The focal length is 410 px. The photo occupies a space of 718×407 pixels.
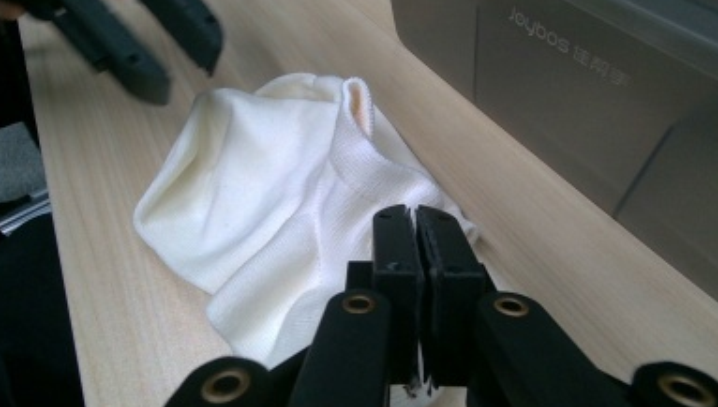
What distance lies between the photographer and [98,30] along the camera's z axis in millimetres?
133

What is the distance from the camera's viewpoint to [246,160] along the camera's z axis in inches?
6.46

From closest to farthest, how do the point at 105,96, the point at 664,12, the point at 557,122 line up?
the point at 664,12, the point at 557,122, the point at 105,96

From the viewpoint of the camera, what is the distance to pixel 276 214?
0.137 meters

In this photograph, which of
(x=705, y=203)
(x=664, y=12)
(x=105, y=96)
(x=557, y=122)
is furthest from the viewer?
(x=105, y=96)

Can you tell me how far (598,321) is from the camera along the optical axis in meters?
0.126

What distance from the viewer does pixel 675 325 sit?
122 mm

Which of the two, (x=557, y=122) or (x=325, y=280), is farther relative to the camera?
(x=557, y=122)

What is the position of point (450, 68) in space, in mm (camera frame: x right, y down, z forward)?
(41, -61, 183)

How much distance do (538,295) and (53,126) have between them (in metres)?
0.254

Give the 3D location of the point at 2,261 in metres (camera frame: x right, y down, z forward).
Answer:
(-0.227, 0.037, 0.265)

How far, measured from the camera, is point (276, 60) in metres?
0.226

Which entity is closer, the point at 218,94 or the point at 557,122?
the point at 557,122

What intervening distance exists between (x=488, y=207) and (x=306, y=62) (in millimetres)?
128

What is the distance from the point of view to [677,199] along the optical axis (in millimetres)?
113

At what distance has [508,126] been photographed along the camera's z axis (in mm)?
167

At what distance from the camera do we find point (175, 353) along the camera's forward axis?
0.145 metres

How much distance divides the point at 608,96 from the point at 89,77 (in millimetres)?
270

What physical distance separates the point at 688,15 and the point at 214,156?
15.9cm

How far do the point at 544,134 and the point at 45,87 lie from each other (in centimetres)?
27.6

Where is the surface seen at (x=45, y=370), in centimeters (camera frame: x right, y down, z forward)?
(-17.4, 9.3, 22.9)

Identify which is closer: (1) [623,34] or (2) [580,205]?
(1) [623,34]

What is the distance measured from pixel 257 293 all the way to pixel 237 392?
0.225 feet
